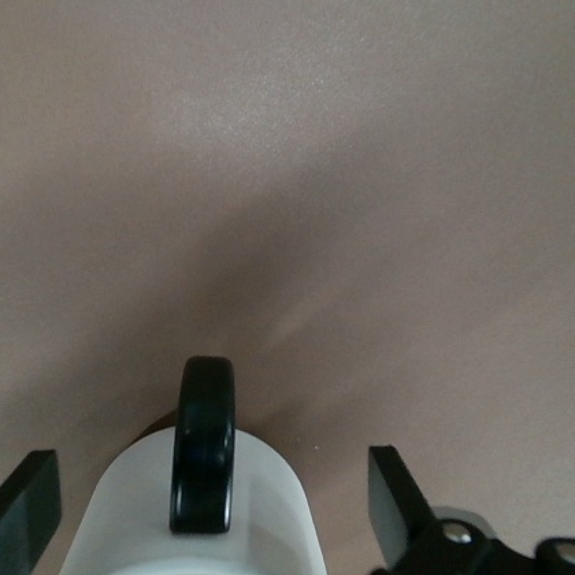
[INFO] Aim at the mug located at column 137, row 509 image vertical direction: Down
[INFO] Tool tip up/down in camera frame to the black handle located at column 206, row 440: Up
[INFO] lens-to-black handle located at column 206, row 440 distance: 14.5 cm
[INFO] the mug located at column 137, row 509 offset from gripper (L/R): Left by 2.3 cm
